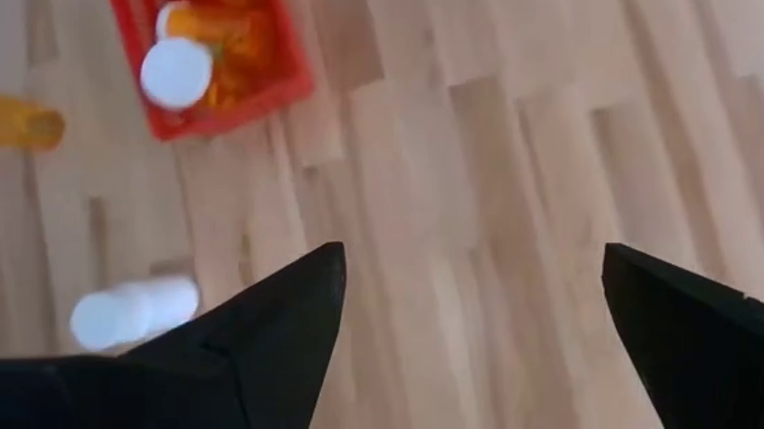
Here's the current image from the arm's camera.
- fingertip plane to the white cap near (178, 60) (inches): 7.8
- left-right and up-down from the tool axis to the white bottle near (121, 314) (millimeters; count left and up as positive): (+210, -119)
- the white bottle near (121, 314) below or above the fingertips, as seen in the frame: below
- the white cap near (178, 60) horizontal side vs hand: left
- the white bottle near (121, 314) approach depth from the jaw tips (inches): 5.3
